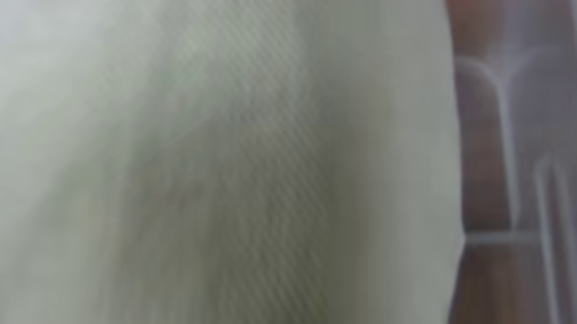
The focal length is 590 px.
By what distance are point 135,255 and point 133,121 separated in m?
0.015

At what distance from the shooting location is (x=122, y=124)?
2.54 inches

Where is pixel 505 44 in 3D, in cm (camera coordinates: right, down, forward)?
(8.5, -4.7, 25.0)

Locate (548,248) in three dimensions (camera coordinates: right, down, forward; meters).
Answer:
(0.089, 0.030, 0.216)

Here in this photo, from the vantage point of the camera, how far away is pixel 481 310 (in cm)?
21.4

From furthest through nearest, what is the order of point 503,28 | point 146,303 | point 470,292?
point 503,28 > point 470,292 > point 146,303

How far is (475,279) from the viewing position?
21.9 centimetres

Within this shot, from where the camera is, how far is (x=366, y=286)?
0.214ft

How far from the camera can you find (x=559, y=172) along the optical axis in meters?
0.225

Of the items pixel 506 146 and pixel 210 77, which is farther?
pixel 506 146

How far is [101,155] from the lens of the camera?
0.064m

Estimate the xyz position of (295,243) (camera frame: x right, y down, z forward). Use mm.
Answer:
(1, 9, 63)

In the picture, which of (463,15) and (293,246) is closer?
(293,246)

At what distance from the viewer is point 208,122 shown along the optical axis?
6.4 centimetres

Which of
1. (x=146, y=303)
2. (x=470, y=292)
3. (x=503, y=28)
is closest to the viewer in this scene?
(x=146, y=303)

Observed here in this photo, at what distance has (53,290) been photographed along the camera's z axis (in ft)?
0.202

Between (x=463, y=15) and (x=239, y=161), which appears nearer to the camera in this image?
(x=239, y=161)

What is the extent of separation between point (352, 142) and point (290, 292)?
0.019 m

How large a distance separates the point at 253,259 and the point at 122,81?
0.025m

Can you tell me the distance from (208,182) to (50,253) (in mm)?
20

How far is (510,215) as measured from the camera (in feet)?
0.733
